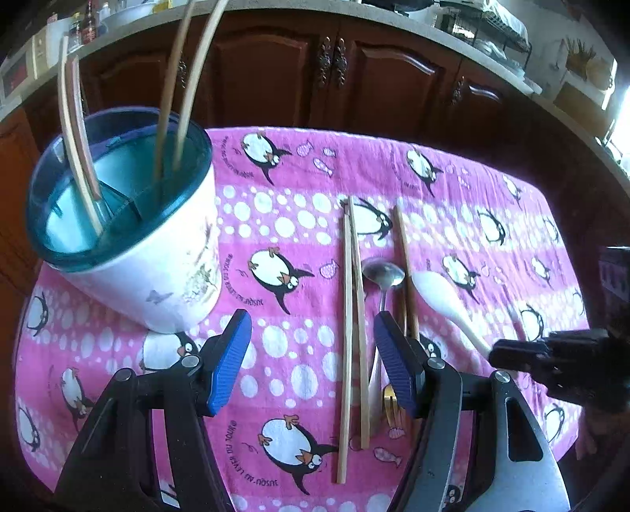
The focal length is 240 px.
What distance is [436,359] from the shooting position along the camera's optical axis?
0.076 meters

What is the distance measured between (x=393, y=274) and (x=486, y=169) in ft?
0.849

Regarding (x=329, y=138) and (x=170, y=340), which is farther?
(x=329, y=138)

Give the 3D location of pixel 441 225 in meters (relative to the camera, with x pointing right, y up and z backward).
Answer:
(0.157, 0.039, -0.261)

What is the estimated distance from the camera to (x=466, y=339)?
18.2cm

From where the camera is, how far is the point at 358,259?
0.710ft

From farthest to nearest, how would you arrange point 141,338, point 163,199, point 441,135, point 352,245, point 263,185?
point 441,135
point 263,185
point 352,245
point 141,338
point 163,199

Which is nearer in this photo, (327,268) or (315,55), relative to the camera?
(327,268)

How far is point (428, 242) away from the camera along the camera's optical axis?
9.59 inches

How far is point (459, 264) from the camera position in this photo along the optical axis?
0.234m

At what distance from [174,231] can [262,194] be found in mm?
164

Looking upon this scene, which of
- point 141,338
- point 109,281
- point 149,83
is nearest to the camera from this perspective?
point 109,281

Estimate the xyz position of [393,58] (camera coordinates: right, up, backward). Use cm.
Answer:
(23.3, 56.3, -48.4)

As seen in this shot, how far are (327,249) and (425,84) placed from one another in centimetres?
70.4

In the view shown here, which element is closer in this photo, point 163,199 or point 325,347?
point 163,199

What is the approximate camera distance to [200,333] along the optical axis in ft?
0.542

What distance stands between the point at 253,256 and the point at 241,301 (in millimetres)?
43

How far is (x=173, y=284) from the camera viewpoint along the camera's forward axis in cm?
11.3

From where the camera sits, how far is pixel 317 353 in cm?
16.8

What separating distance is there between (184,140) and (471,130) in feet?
3.125

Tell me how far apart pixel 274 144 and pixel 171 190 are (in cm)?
15.9

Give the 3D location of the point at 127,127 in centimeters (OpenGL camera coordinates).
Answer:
(-13.1, 9.3, -11.7)

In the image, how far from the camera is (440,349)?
17.5 cm
